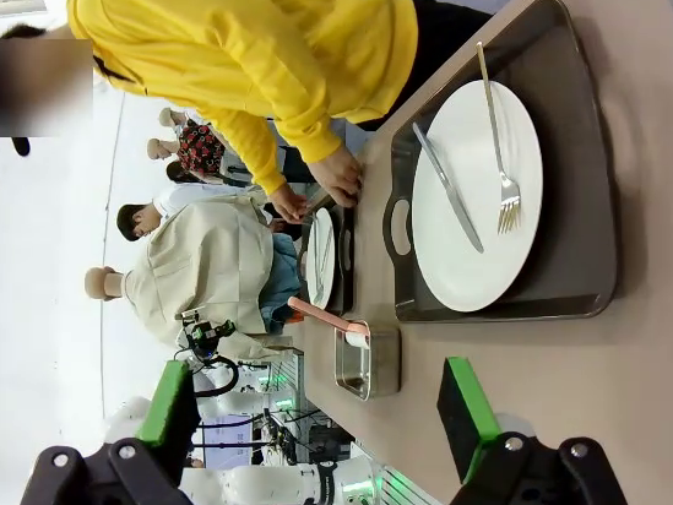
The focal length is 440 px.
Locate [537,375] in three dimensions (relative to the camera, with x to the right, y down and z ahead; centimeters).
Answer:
(19.4, 11.8, 38.7)

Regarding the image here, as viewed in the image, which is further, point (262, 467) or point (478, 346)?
point (262, 467)

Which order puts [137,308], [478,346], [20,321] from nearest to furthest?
[478,346] < [137,308] < [20,321]

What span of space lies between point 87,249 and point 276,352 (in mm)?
3477

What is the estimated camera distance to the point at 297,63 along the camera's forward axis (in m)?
0.66

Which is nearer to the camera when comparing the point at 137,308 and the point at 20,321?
the point at 137,308

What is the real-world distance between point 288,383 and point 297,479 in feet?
4.04

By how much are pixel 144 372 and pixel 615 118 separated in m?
4.70

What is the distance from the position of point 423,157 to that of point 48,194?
481.6 cm

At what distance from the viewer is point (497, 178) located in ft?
1.47

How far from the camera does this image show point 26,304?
152.34 inches

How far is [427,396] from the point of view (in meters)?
0.59

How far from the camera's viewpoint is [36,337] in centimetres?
385.6

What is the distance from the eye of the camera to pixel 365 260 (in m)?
0.85

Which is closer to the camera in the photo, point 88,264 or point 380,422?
point 380,422

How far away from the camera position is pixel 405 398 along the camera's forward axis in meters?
0.65

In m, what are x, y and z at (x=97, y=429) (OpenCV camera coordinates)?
(-2.506, 1.869, 3.946)

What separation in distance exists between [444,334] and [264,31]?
0.52 metres

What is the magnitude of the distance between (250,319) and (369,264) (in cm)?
100.2

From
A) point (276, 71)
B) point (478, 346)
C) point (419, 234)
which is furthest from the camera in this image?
point (276, 71)

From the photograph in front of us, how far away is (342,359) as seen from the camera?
0.81 meters

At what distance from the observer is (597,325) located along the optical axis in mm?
322

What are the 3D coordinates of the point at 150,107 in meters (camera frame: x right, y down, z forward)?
(-2.136, -1.672, 4.617)
